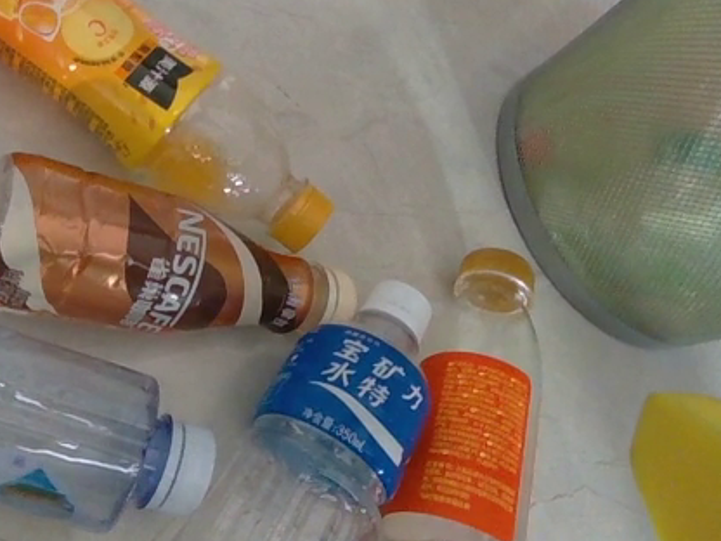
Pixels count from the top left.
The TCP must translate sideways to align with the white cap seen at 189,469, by 1.4 inches to the left.
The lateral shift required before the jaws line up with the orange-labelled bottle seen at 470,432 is 3.0 inches to the right.
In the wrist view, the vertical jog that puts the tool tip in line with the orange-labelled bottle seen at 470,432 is 5.9 inches down.
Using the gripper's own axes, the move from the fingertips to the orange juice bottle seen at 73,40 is 3.4 inches to the left, 0.0 inches up and 8.0 inches forward.
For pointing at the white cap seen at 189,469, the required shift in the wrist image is down.
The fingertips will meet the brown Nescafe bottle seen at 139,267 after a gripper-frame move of 2.1 inches to the left, 2.6 inches down and 5.4 inches forward.
